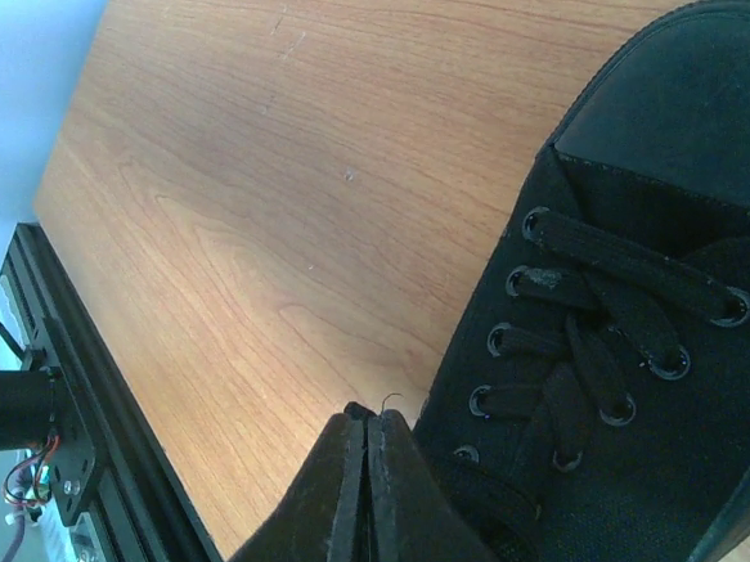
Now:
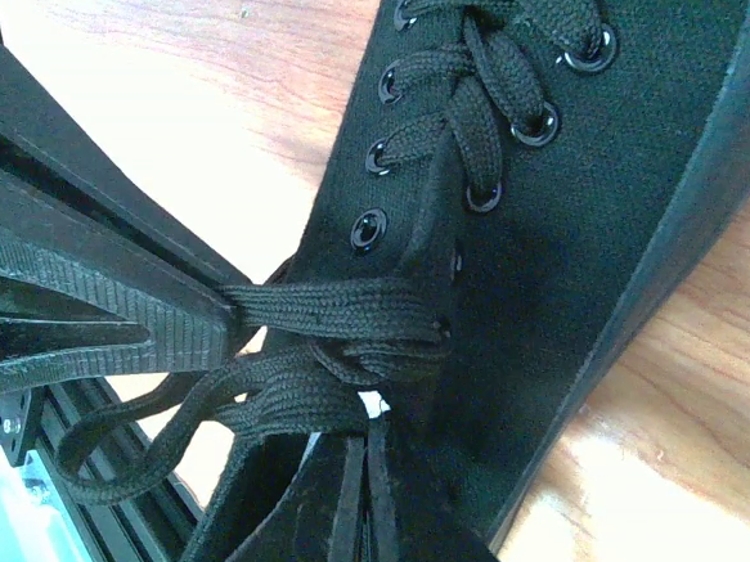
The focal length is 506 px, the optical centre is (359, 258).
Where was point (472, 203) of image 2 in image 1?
[557, 464]
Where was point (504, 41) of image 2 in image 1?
[598, 342]
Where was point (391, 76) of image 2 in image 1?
[499, 335]
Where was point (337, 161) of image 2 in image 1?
[442, 388]
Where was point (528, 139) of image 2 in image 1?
[610, 420]
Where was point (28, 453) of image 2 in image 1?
[82, 514]
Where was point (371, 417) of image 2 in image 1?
moved
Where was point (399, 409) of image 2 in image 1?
on the gripper
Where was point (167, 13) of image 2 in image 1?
[275, 152]
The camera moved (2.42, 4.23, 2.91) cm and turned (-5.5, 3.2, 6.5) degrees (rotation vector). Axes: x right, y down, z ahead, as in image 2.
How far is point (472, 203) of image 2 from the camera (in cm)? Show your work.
Same point in image 1: (557, 464)
Lens distortion: small
With the camera's turn undone = (557, 464) rotated by (5.5, -3.2, -6.5) degrees = (538, 385)
Parallax in y = 385 - 203 = 182 px
Pixels from centre = 385 - 258 = 127 px
Depth = (focal length * move down - pixels from centre * move ahead) / parallax = (506 * 4.23 - 127 * 2.91) / 182 = (2140.38 - 369.57) / 182 = 1770.81 / 182 = 9.7 cm
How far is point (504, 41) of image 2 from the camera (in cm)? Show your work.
Same point in image 1: (598, 342)
Lens distortion: small
With the camera's turn undone = (598, 342) rotated by (5.5, -3.2, -6.5) degrees = (567, 266)
Parallax in y = 266 - 41 = 225 px
Pixels from centre = 266 - 258 = 8 px
Depth = (focal length * move down - pixels from centre * move ahead) / parallax = (506 * 4.23 - 8 * 2.91) / 225 = (2140.38 - 23.28) / 225 = 2117.1 / 225 = 9.4 cm
